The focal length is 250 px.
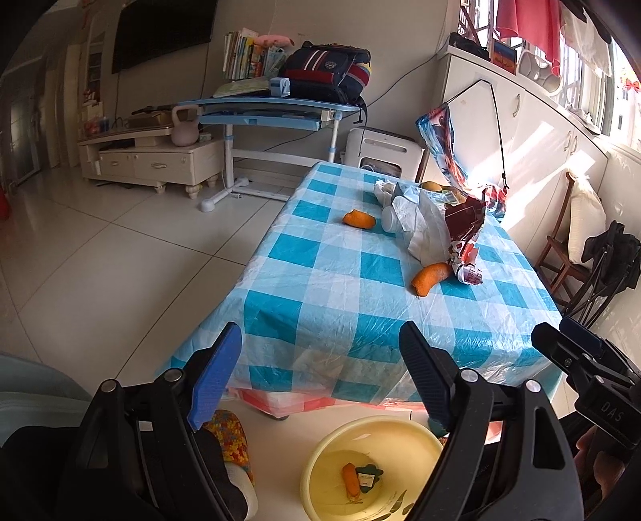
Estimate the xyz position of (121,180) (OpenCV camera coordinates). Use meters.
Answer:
(-1.465, -0.591, 1.324)

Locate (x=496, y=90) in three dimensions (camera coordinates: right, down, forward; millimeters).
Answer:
(802, -765, 687)

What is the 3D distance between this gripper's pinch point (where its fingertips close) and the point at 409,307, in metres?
0.158

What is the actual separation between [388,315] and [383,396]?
0.446 feet

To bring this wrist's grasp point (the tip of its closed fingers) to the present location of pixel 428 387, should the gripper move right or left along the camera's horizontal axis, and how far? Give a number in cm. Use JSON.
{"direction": "right", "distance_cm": 4.1}

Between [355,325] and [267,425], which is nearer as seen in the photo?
[355,325]

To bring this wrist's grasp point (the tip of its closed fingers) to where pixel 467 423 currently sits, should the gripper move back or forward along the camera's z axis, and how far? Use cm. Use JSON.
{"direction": "back", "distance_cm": 8.3}

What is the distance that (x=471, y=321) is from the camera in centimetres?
24.4

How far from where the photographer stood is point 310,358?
0.838 feet

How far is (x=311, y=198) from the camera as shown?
43.4cm

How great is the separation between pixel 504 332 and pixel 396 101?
1266mm

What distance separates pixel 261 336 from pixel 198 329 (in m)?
0.077

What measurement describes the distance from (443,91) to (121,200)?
6.374 ft

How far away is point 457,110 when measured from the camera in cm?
81.9

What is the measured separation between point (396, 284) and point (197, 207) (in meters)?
1.245

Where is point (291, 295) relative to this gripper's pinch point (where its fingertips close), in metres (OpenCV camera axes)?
(-0.027, 0.001, 0.114)

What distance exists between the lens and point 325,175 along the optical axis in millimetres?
543

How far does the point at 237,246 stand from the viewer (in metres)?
1.007

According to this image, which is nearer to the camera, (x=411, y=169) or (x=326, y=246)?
(x=326, y=246)

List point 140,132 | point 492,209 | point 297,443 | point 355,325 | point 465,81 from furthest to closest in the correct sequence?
1. point 140,132
2. point 492,209
3. point 465,81
4. point 297,443
5. point 355,325

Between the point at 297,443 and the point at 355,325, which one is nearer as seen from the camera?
the point at 355,325

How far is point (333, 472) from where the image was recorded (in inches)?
15.29

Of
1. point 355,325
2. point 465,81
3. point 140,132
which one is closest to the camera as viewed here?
point 355,325

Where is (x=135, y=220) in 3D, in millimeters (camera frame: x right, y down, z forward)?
(-1007, -219, 1066)

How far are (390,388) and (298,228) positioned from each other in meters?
0.249

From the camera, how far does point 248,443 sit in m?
0.436

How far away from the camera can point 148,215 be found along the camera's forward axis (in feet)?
3.634
